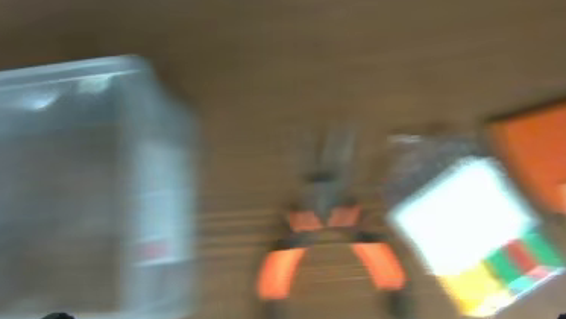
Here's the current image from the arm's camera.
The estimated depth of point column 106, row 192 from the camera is 42.1 centimetres.
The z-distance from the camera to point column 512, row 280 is 32.6 centimetres.
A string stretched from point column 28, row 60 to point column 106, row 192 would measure 15.6 centimetres.
